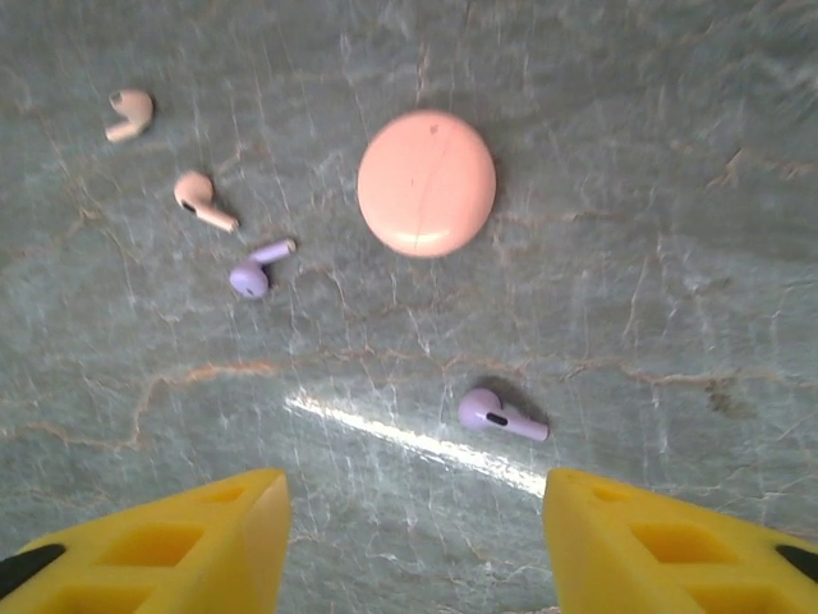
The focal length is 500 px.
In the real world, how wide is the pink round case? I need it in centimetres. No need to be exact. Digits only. 5
